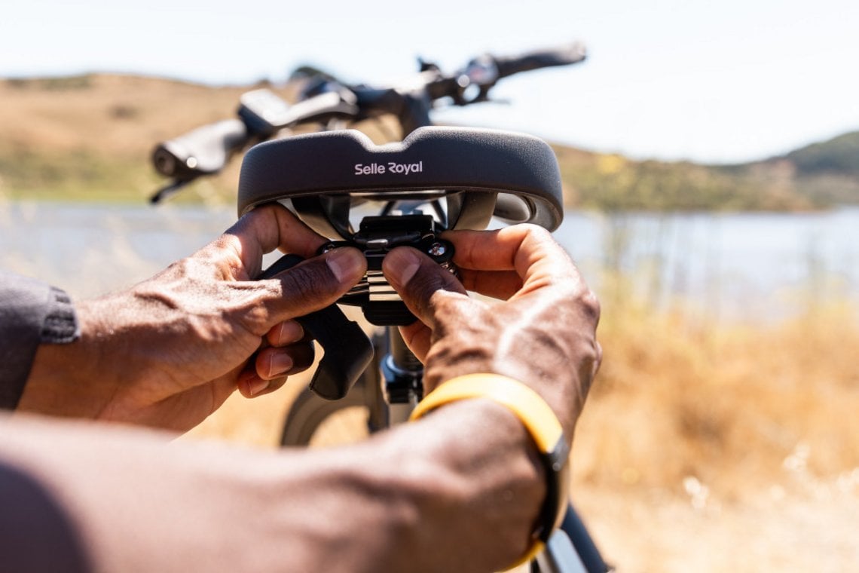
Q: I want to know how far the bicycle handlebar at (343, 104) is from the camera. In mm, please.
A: The depth is 1270 millimeters.
